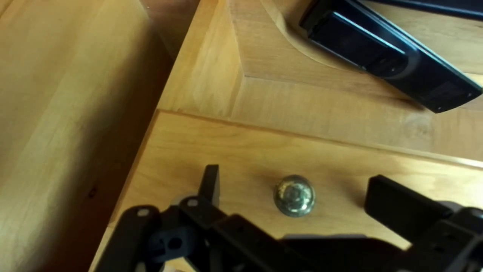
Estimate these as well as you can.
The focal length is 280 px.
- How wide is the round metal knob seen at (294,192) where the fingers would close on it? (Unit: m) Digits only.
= 0.021
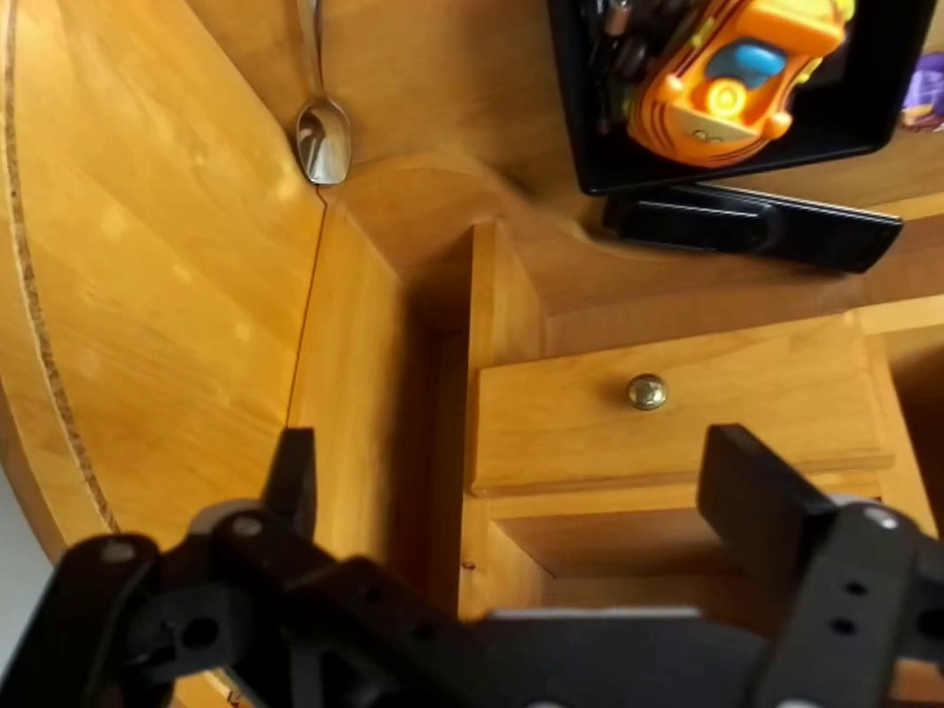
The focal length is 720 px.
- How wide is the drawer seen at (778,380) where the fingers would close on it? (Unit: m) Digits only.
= 0.078
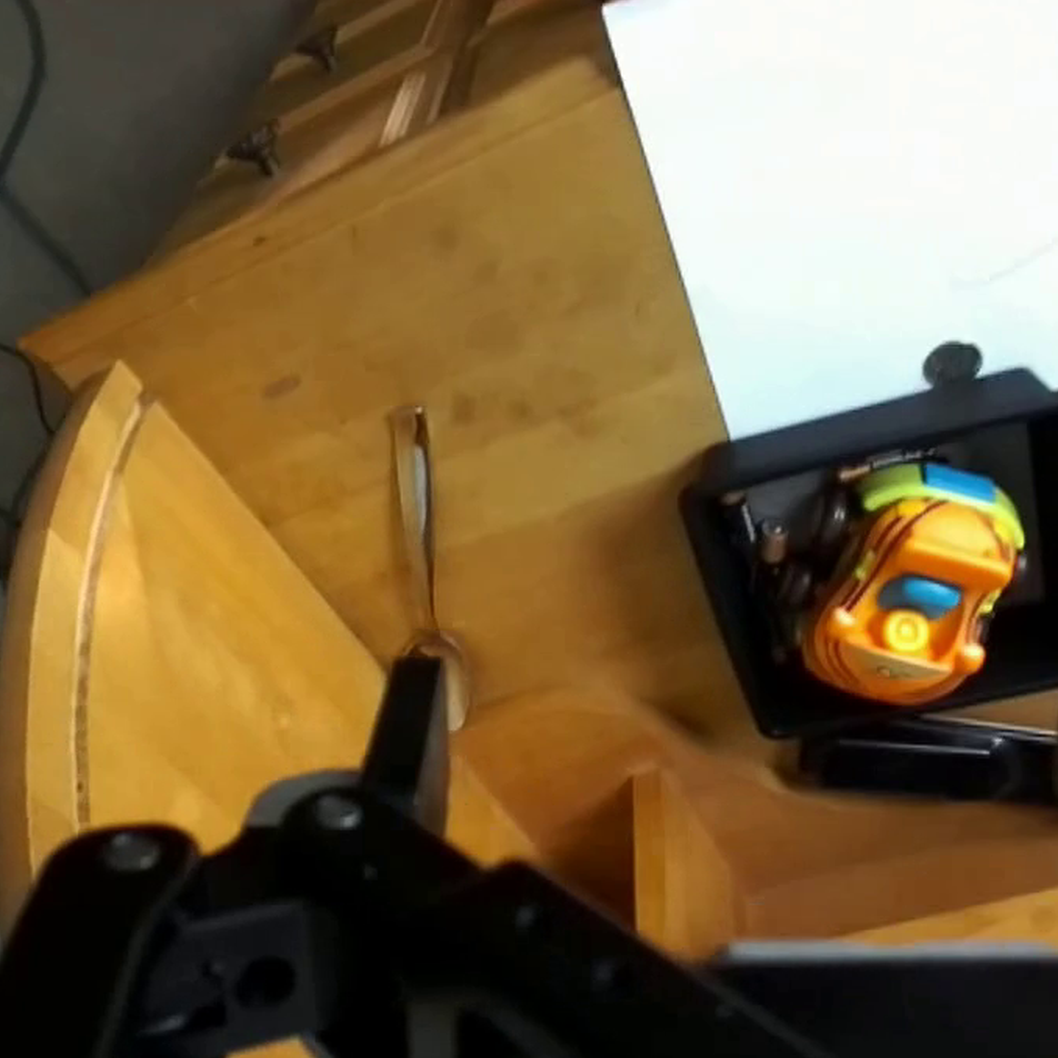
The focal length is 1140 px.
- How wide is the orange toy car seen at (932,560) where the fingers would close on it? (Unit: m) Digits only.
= 0.065
